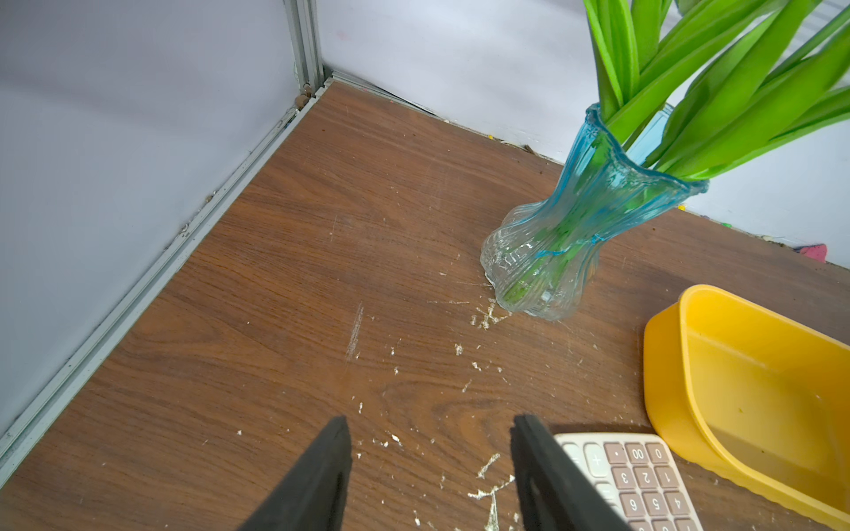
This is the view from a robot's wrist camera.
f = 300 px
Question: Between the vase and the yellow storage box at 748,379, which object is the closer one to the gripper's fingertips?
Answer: The vase.

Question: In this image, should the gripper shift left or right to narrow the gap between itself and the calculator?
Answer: Right.

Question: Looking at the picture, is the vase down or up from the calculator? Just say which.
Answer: Up.

